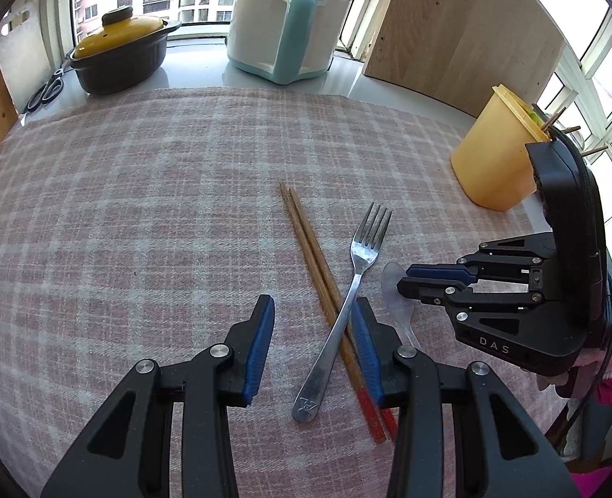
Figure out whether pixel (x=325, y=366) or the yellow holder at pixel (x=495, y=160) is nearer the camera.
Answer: pixel (x=325, y=366)
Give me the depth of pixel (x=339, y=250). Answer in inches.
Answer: roughly 7.9 inches
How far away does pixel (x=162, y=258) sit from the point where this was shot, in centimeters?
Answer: roughly 16.3 centimeters
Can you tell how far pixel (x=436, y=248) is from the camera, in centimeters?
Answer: roughly 22.8 centimeters
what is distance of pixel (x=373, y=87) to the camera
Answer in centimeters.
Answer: roughly 36.5 centimeters
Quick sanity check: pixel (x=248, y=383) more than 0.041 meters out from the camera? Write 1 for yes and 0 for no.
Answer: 1
